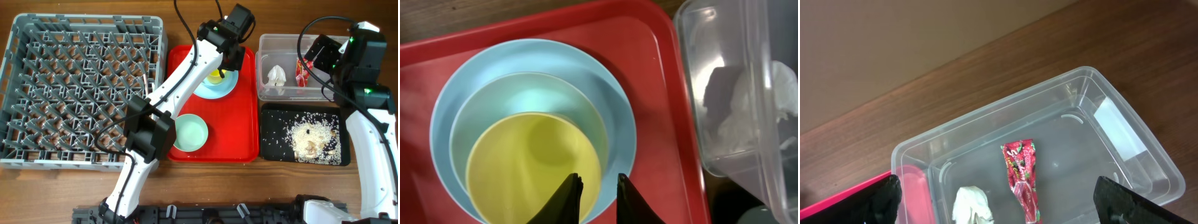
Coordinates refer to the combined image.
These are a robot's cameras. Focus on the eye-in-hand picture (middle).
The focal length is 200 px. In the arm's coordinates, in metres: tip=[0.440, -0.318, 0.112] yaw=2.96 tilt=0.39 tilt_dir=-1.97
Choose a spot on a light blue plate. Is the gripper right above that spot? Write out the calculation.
Light blue plate: at (624, 125)
Where the gripper would land: (589, 140)
Offset right in the image ≈ 0.033 m
Offset up in the image ≈ 0.014 m
Image right, in the arm's axes = (cos(yaw), sin(yaw)) = (cos(2.96), sin(2.96)) = (-0.984, 0.181)
Image up, in the arm's axes = (-sin(yaw), cos(yaw)) = (-0.181, -0.984)
Move = offset right · image right + offset up · image up = 0.033 · (-0.984, 0.181) + 0.014 · (-0.181, -0.984) = (-0.035, -0.008) m
Target = tip + move = (0.440, -0.318) + (-0.035, -0.008) = (0.405, -0.326) m
Distance to move = √((-0.035)² + (-0.008)²) = 0.036 m
Lined up (within 0.02 m)? 0.036 ≥ 0.02, so no
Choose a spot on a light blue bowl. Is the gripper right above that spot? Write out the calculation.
Light blue bowl: at (525, 57)
Where the gripper would land: (589, 140)
Offset right in the image ≈ -0.061 m
Offset up in the image ≈ 0.076 m
Image right, in the arm's axes = (cos(yaw), sin(yaw)) = (cos(2.96), sin(2.96)) = (-0.984, 0.181)
Image up, in the arm's axes = (-sin(yaw), cos(yaw)) = (-0.181, -0.984)
Move = offset right · image right + offset up · image up = -0.061 · (-0.984, 0.181) + 0.076 · (-0.181, -0.984) = (0.046, -0.086) m
Target = tip + move = (0.440, -0.318) + (0.046, -0.086) = (0.486, -0.404) m
Distance to move = √(0.046² + (-0.086)²) = 0.098 m
Lined up (within 0.02 m)? 0.098 ≥ 0.02, so no
